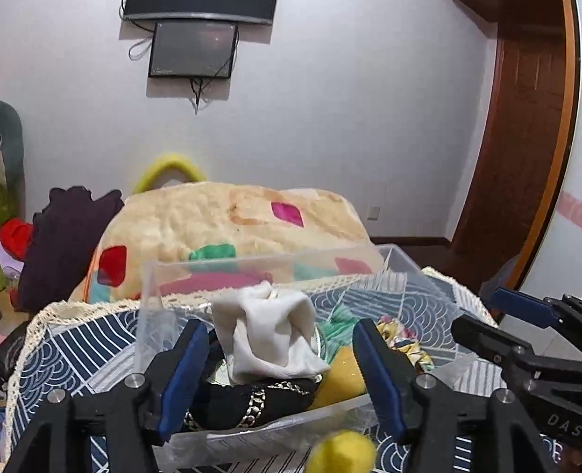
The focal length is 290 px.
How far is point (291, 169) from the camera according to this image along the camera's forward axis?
1.589 meters

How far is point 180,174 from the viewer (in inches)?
54.07

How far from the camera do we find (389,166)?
1.778 m

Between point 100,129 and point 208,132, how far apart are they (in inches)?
22.46

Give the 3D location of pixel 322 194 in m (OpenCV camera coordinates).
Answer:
(0.100, -0.136, 0.914)

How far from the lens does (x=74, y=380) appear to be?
17.9cm

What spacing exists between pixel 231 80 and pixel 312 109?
45.9 cm

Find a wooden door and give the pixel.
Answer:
(529, 127)

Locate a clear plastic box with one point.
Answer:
(263,268)

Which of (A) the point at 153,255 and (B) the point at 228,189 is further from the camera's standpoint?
(B) the point at 228,189

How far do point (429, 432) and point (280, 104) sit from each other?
5.029 ft

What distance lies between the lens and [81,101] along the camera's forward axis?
1.030 m

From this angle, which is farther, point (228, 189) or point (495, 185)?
point (495, 185)

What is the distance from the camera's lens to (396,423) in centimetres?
6.2

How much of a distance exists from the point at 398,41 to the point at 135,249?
1.780 meters

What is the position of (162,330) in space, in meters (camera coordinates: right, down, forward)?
(-0.110, 0.080, 0.220)

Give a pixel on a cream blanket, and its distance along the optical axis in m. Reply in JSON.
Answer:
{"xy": [235, 221], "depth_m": 0.668}

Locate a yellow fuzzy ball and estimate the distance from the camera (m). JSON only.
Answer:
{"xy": [340, 462], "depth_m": 0.129}

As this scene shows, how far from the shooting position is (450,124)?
5.785ft

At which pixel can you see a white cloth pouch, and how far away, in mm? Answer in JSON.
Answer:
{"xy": [270, 338], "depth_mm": 139}

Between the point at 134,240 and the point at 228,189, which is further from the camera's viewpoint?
the point at 228,189

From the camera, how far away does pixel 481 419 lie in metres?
0.057
